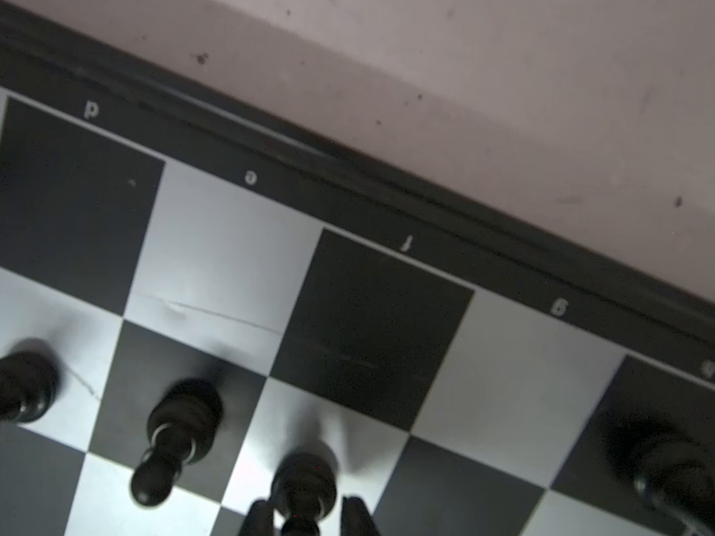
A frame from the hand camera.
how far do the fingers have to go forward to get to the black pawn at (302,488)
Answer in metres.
0.007 m

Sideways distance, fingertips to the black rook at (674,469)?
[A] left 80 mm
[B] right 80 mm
[B] right 80 mm

